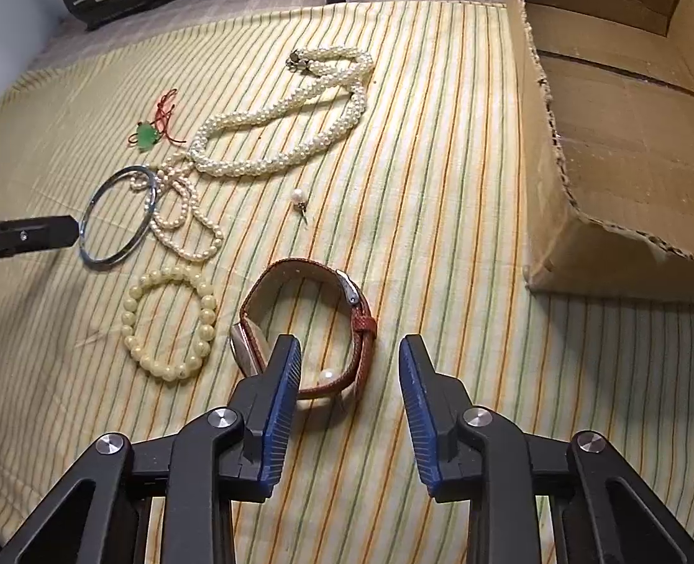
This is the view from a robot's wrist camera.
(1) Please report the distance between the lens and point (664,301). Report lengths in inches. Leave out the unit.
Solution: 5.0
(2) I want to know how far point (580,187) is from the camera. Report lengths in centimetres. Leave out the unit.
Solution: 15.9
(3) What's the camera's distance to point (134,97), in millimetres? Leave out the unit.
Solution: 258
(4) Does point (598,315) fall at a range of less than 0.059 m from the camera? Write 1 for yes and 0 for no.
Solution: 0
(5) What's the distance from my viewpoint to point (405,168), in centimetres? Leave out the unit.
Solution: 18.4
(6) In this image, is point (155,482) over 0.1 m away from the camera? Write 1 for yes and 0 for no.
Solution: 0
